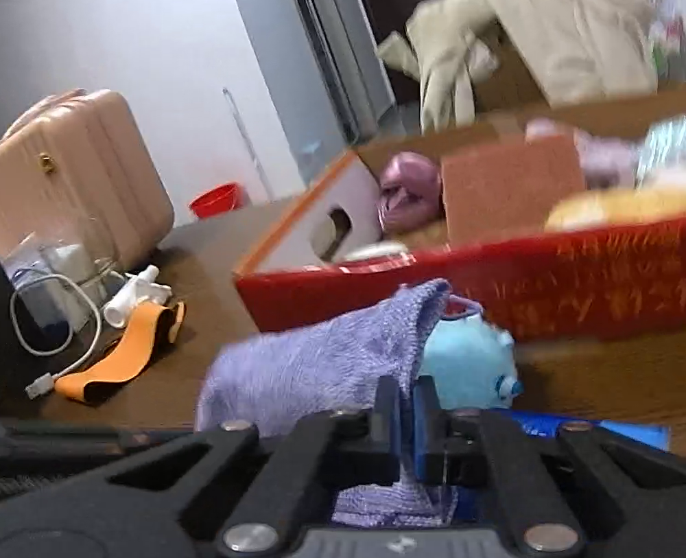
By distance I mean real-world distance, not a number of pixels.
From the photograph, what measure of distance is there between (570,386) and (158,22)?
9.954 ft

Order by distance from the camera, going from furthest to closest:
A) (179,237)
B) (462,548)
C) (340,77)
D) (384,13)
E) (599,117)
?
(384,13) > (340,77) > (179,237) > (599,117) > (462,548)

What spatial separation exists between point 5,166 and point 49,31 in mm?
3149

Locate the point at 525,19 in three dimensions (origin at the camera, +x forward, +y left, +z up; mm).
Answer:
(875, -352, 519)

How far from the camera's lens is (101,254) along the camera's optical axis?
1.774 feet

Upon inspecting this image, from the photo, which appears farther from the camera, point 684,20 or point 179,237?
point 684,20

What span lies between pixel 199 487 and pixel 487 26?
1.060m

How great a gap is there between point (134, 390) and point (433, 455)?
332 millimetres

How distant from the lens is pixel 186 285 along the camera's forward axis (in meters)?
0.518

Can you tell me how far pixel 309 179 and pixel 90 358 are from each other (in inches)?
101.87

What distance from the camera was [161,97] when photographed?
2814 mm

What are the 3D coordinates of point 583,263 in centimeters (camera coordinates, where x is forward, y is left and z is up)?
(21.0, -10.7, 0.6)

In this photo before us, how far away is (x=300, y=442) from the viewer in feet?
0.294

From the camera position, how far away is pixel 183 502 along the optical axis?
68mm

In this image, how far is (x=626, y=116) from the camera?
1.167 feet

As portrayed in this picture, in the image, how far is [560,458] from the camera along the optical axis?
81 mm

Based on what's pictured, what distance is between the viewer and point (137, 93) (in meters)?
2.843

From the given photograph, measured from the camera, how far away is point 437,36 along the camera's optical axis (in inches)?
37.75

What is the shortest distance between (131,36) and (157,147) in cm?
73.5

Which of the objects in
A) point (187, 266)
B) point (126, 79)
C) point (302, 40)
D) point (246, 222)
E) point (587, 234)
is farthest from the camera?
point (302, 40)

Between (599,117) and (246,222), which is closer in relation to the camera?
(599,117)

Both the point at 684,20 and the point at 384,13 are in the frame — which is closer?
the point at 684,20

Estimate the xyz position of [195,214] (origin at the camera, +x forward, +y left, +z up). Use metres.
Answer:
(2.917, 0.873, 0.373)
